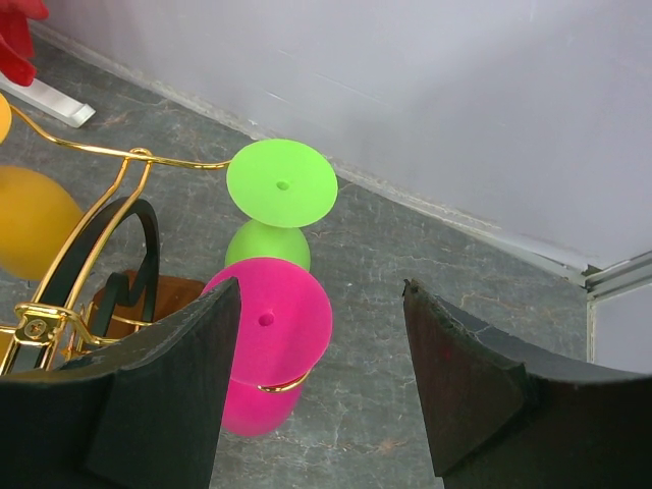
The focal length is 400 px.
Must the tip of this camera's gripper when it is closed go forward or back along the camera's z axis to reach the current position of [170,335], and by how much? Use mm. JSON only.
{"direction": "back", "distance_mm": 58}

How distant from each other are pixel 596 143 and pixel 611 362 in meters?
0.349

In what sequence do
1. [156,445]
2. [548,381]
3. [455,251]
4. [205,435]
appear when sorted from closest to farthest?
[548,381], [156,445], [205,435], [455,251]

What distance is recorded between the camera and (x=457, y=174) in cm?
55.1

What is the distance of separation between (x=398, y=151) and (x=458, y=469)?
0.490 metres

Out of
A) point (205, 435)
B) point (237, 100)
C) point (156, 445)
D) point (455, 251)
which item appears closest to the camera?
point (156, 445)

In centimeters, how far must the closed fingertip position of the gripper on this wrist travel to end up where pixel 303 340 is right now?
8.2

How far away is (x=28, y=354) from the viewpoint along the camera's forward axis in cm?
16.7

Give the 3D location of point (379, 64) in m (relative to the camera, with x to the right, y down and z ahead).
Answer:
(0.060, -0.202, 0.442)

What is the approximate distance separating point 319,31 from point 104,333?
1.202 feet

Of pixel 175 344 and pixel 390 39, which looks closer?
pixel 175 344

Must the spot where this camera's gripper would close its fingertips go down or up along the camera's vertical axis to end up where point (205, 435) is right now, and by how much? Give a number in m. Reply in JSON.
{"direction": "down", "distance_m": 0.034}

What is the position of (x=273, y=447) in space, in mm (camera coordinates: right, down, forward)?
(-58, 222, 435)

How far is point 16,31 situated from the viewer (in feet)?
1.461

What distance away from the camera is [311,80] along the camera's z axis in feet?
1.602

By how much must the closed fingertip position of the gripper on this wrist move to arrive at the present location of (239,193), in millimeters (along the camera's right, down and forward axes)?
(-54, -51, 111)

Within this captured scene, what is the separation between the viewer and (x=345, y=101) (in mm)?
496

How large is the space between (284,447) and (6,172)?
36.8cm

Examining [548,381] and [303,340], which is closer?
[548,381]

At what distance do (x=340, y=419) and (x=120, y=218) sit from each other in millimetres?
348

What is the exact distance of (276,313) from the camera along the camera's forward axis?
22.9 centimetres

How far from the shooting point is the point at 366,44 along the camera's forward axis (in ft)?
1.398

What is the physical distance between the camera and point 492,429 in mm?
73

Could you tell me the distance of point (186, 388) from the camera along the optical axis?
9.2 centimetres

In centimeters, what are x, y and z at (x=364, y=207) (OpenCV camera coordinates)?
(5.8, -5.8, 60.0)

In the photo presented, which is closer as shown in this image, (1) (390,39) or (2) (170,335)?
(2) (170,335)

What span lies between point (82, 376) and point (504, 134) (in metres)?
0.505
